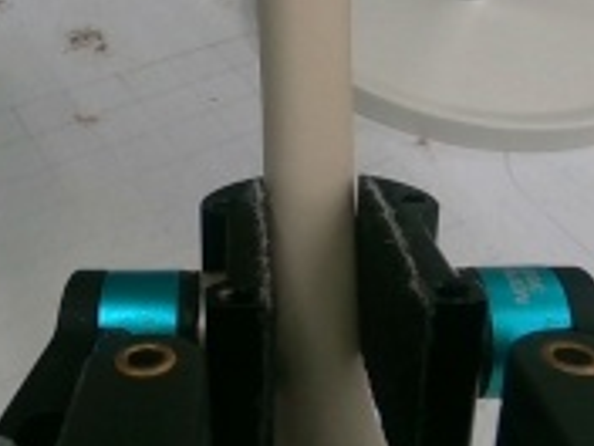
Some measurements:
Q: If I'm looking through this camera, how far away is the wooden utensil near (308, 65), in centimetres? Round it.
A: 9 centimetres
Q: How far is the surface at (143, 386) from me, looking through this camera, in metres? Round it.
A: 0.06 metres
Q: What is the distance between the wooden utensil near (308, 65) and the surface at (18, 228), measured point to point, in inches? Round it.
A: 7 inches
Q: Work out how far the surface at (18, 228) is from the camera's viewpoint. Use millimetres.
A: 251 millimetres
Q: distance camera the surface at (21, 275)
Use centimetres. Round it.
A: 24 centimetres
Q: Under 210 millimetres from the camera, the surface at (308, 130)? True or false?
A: True
